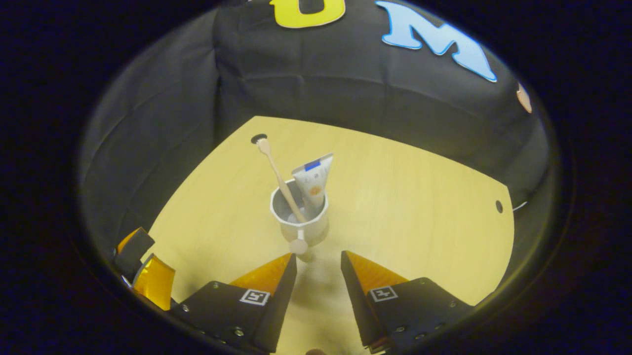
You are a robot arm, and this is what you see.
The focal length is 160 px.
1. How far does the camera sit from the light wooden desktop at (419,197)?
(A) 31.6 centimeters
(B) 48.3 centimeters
A
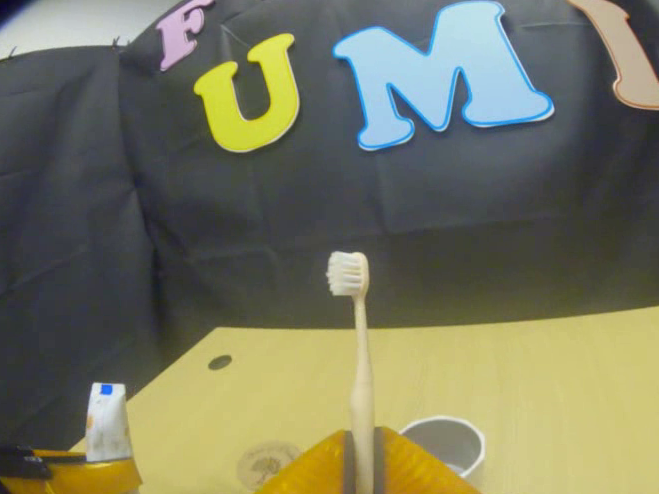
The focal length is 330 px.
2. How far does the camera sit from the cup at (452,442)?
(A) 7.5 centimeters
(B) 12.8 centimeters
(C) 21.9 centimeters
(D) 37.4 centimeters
C
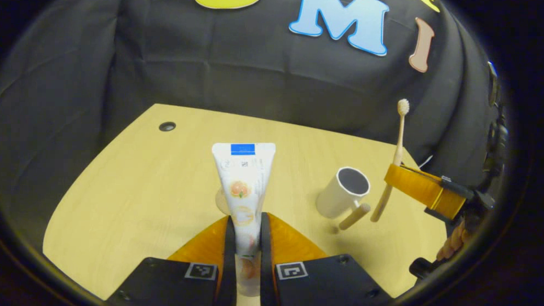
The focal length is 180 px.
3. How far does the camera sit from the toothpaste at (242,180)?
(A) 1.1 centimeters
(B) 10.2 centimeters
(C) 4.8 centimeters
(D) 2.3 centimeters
B
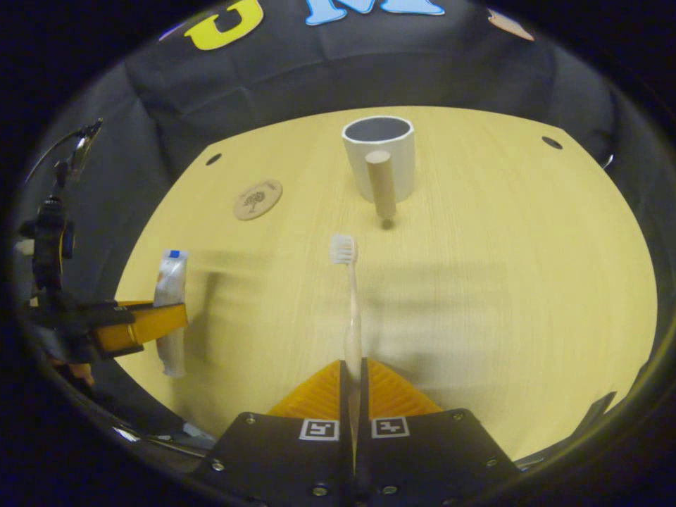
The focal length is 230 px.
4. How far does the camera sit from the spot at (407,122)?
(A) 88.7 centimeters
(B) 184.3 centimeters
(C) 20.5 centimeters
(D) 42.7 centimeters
C
